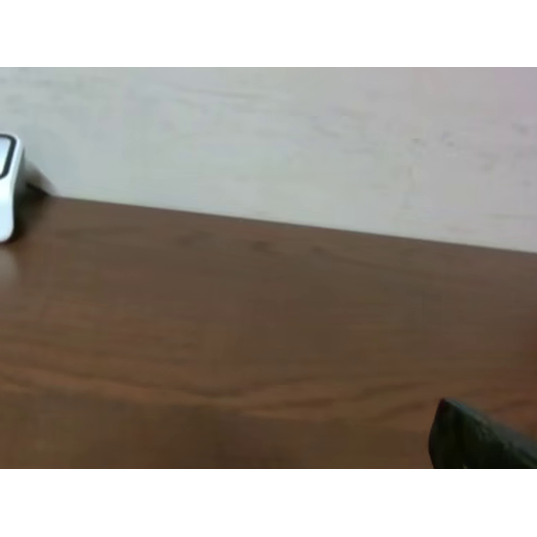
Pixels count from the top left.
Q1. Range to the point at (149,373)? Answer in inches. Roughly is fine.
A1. 13 inches.

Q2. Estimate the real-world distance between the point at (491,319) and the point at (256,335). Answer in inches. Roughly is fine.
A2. 10 inches.

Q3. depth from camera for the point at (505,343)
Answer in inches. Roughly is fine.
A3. 19 inches.

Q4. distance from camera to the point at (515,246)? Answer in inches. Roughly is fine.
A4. 27 inches.

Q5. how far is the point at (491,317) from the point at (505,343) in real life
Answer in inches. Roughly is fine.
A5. 2 inches.

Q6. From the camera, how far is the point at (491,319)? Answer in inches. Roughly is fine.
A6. 20 inches.

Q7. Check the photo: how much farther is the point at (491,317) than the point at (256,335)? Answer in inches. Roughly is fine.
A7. 5 inches.

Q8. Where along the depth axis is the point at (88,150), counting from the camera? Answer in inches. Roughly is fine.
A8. 22 inches.

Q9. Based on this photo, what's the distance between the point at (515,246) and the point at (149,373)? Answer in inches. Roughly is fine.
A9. 23 inches.

